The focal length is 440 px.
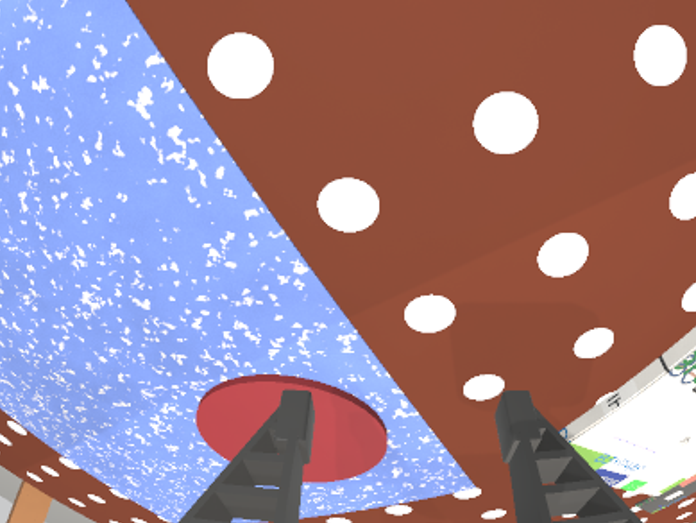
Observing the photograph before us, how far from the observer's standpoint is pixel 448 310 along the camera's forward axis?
0.152 meters

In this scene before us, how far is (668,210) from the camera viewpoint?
0.119m

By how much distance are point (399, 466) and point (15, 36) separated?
259 millimetres

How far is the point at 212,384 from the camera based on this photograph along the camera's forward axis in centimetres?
18.6

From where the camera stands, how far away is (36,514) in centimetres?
115.6

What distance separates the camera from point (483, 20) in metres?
0.095

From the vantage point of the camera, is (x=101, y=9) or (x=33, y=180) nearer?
(x=101, y=9)

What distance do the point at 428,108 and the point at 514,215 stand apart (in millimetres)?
43

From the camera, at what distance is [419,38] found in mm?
100

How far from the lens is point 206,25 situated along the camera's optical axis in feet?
0.328

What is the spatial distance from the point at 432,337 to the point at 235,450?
13.0 centimetres

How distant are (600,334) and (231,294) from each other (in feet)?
0.472

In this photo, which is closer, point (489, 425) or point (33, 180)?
point (33, 180)

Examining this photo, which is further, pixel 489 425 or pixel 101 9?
pixel 489 425

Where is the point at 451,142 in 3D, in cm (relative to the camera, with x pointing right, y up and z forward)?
(2.8, 3.3, 11.6)

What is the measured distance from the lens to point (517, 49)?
9.8 cm

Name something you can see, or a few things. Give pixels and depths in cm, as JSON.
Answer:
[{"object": "coaster", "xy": [337, 430], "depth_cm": 19.5}, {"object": "card", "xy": [686, 488], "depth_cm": 25.3}]

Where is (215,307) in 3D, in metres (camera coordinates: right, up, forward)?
(-0.049, -0.016, 0.158)
